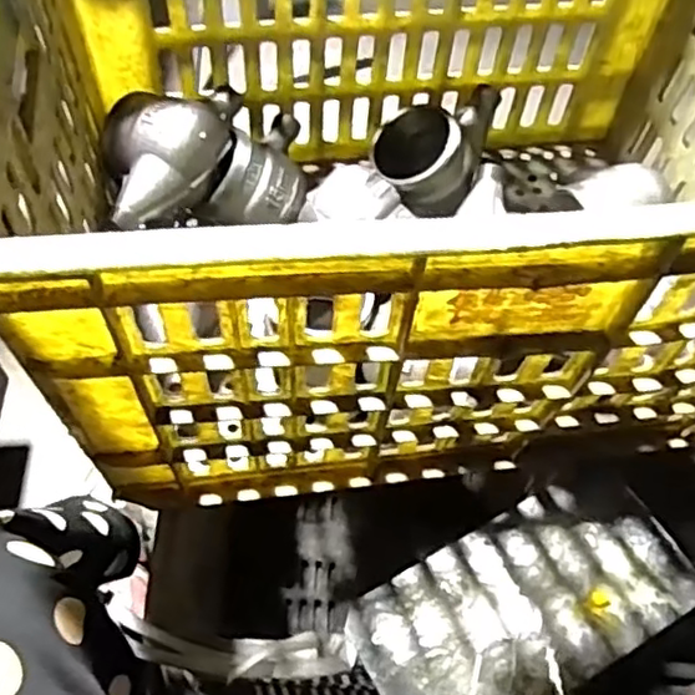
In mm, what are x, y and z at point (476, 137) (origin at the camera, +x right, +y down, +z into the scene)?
(111, -181, 655)

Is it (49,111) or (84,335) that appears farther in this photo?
(49,111)

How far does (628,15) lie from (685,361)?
34.0cm

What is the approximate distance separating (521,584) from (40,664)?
0.326 meters

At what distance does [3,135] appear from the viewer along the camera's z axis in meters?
0.360

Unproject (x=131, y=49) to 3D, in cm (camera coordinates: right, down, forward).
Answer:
(-16.9, -23.3, 58.6)

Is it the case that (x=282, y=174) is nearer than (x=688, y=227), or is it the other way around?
(x=688, y=227)

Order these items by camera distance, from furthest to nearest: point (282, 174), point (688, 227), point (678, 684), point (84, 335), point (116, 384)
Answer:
point (678, 684) → point (282, 174) → point (116, 384) → point (84, 335) → point (688, 227)

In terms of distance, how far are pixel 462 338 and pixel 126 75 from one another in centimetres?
38.8

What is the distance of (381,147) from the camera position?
652 mm

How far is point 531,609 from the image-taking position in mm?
523

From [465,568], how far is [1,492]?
52.8 cm

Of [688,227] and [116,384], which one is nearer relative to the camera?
[688,227]

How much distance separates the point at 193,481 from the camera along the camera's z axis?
1.737 feet

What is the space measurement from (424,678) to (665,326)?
0.909ft

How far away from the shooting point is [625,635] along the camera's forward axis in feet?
1.697

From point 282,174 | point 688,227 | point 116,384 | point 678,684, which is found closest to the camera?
point 688,227

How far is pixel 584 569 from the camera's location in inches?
21.29

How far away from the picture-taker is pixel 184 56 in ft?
2.043

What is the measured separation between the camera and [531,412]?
1.631 feet

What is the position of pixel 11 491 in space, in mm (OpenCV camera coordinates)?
(-368, 158, 815)

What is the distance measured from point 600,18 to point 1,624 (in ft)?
2.029

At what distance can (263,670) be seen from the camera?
0.457 m
